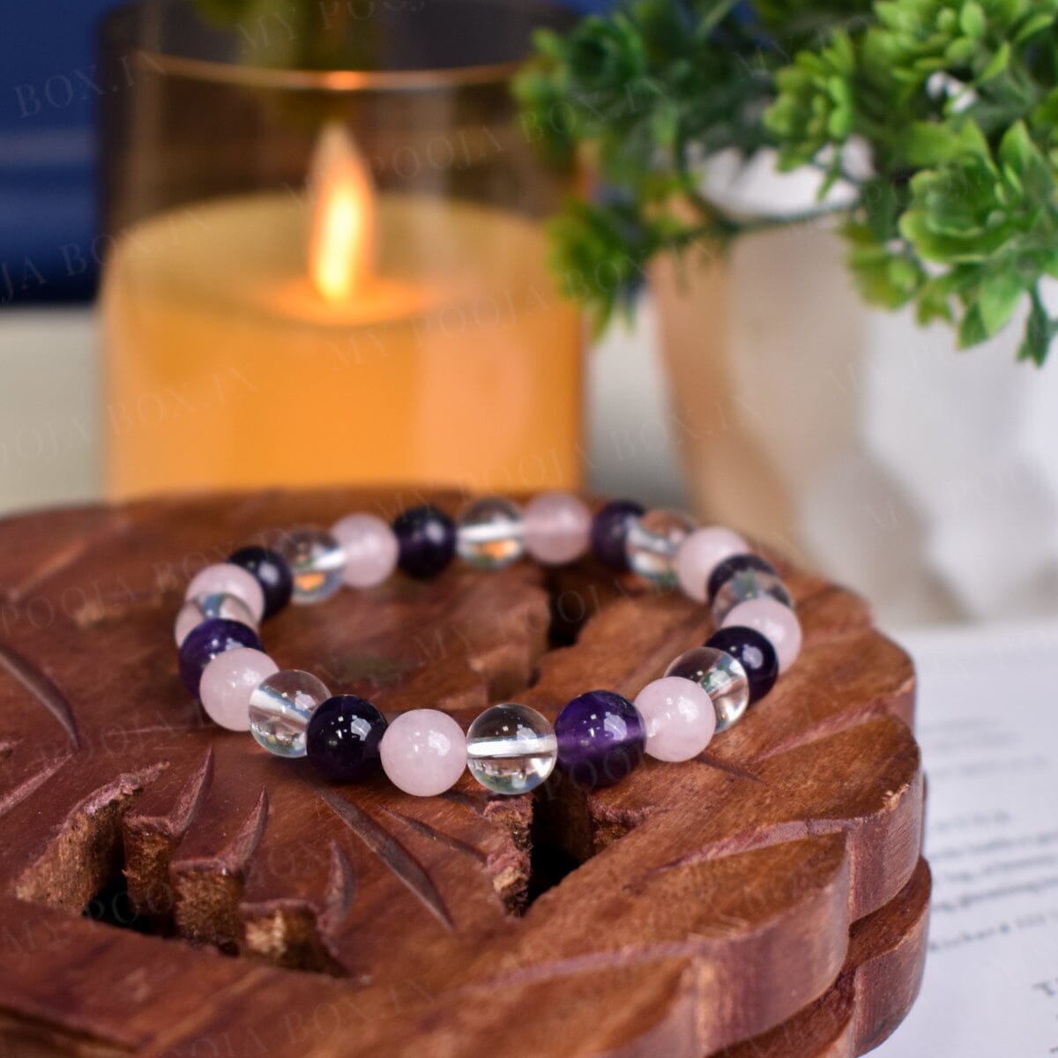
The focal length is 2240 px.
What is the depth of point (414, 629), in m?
0.248
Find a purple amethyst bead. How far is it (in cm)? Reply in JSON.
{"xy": [599, 739], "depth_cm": 21.6}
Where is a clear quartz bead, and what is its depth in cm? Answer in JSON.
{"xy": [511, 748], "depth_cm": 21.4}
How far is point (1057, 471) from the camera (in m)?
0.298
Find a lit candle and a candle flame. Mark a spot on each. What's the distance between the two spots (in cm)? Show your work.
Lit candle: at (339, 342), depth ~ 30.5 cm
Candle flame: at (340, 216), depth ~ 31.4 cm
Difference across the image ~ 1.8 cm
Depth difference = 31.4 - 30.5 = 0.9 cm
Total distance = sqrt(difference across the image**2 + depth difference**2) = sqrt(1.8**2 + 0.9**2) = 2.0 cm
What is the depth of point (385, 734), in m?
0.215
